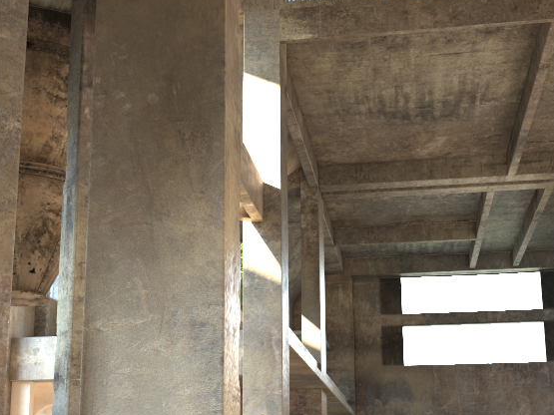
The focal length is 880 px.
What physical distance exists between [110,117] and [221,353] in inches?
84.0

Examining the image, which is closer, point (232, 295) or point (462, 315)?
point (232, 295)

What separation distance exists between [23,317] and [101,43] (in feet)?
29.4

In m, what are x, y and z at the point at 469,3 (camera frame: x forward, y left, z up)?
(14.50, -3.10, 3.25)

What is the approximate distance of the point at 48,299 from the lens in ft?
32.2

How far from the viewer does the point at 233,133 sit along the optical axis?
721 cm

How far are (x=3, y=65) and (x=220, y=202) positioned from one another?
73.8 inches

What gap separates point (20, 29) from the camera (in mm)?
6783

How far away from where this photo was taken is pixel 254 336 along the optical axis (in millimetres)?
13356

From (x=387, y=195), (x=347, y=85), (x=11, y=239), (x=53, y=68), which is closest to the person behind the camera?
(x=11, y=239)

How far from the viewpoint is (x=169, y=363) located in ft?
21.0

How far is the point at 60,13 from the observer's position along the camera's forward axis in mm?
9225

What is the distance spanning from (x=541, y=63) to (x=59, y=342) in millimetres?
10884

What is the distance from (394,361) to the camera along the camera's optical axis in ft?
96.6

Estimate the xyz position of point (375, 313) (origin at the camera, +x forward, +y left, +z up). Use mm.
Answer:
(30054, -3411, -3673)

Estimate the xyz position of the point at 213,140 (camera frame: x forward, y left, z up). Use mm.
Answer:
(6897, 495, 515)

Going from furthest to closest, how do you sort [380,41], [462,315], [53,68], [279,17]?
[462,315] → [380,41] → [279,17] → [53,68]

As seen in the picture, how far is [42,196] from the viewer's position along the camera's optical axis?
945 cm

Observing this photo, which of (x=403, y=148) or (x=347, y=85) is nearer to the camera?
(x=347, y=85)

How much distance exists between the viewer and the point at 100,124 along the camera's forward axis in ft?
23.3

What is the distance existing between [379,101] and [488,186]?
16.0 feet

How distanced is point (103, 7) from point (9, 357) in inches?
335
